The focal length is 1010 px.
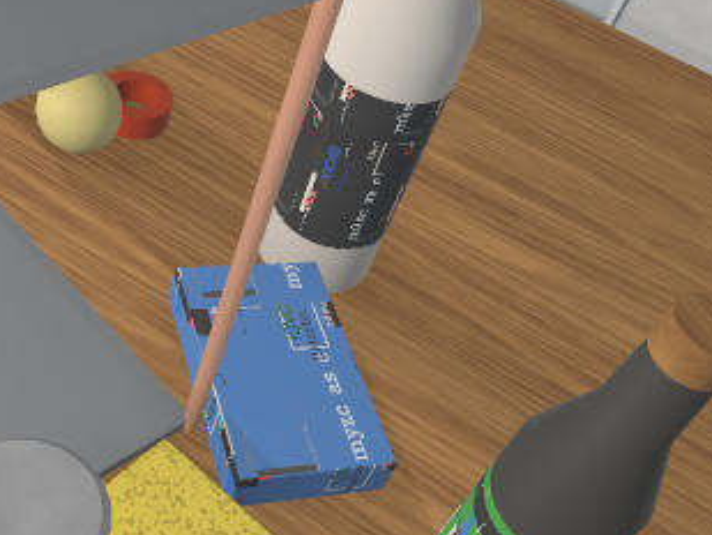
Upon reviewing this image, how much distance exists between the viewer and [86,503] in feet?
1.164

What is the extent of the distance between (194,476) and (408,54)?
23.6 cm

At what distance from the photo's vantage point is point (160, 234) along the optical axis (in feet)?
2.076

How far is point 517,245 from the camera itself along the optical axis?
73.1cm

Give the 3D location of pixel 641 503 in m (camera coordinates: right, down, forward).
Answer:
(0.107, 0.090, 0.396)

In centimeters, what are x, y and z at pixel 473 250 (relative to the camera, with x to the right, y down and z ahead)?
(8.0, -1.1, 71.4)

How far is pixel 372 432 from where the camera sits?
0.541 m

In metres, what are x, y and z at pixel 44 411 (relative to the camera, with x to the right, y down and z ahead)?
(-0.162, 0.075, 0.508)

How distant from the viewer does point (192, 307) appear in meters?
0.562

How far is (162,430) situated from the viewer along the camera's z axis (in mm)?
523

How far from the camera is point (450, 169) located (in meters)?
0.770

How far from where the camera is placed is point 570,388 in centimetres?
65.0

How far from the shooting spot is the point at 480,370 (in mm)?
637
